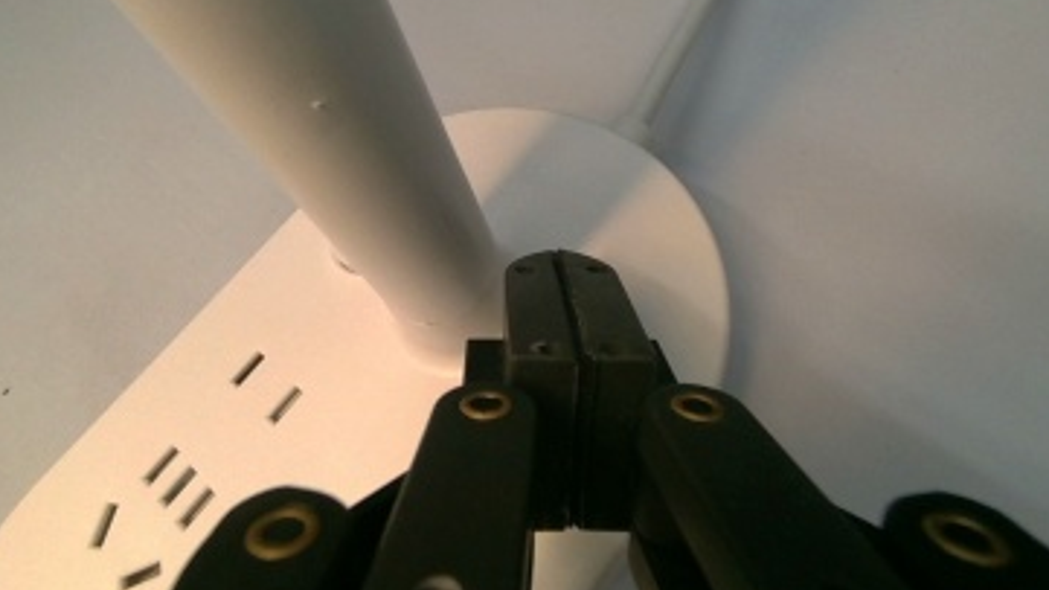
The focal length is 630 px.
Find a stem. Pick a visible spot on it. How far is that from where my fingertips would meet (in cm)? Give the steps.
Where the fingertips would meet: pixel (540, 292), depth ~ 11.2 cm
Stem: pixel (297, 97), depth ~ 6.1 cm
Forward = object depth - fingertip depth = 6.1 - 11.2 = -5.1 cm
Right of the fingertips ~ -2.7 cm
Down from the fingertips ~ -2.2 cm
Straight-line distance = sqrt(forward**2 + right**2 + down**2) = sqrt((-5.1)**2 + (-2.7)**2 + (-2.2)**2) = 6.2 cm
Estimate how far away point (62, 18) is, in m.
0.271
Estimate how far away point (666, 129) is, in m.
0.169
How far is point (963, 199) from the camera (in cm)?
14.0
